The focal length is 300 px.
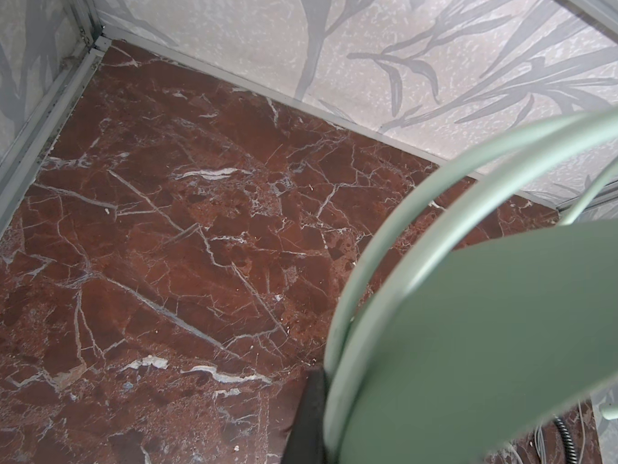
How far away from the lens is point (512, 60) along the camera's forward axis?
49.1 cm

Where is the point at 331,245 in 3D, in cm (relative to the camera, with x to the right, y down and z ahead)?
(4.5, 2.2, 56.7)

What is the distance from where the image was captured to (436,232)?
5.9 centimetres

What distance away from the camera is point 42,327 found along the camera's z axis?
421 millimetres

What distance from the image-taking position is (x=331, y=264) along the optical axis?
21.89 inches

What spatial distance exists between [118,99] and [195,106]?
0.116m

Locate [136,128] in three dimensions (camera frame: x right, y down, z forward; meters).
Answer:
(-0.282, -0.161, 0.526)

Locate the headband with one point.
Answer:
(515, 323)

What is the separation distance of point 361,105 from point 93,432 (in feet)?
2.159

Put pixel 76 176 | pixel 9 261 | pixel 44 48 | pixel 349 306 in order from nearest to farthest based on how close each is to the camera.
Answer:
pixel 349 306
pixel 9 261
pixel 76 176
pixel 44 48

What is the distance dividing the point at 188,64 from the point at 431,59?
455 millimetres

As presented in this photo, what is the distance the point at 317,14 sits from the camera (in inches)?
19.28

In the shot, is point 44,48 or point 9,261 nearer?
point 9,261

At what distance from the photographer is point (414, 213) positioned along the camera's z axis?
0.081 metres

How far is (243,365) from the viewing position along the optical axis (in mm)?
471

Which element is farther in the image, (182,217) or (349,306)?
(182,217)

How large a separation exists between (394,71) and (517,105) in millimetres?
263

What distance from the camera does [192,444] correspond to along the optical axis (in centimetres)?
42.9
